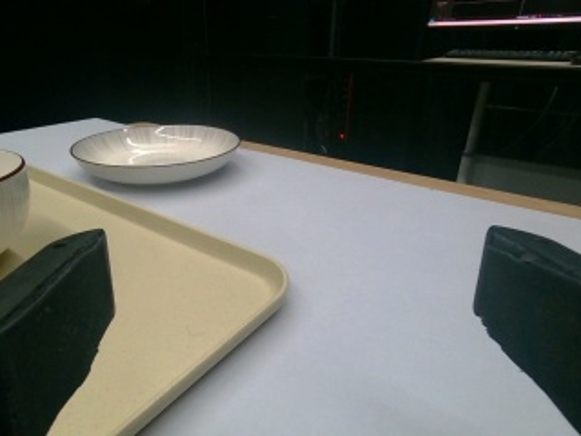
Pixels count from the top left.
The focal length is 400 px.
Compare the depth of the point at 100,142 and the point at 451,95; which is closer to the camera? Tell me briefly. -> The point at 100,142, I think.
What's the distance to the point at 126,178 from the camera position? Answer in a sentence. -> It's roughly 35.9 cm from the lens.
Which is the more distant of the point at 442,68 and the point at 9,257? Answer in a sentence. -> The point at 442,68 is the farther one.
What's farther from the viewpoint: the point at 318,333 or the point at 33,411? Answer in a sentence. -> The point at 318,333 is farther.
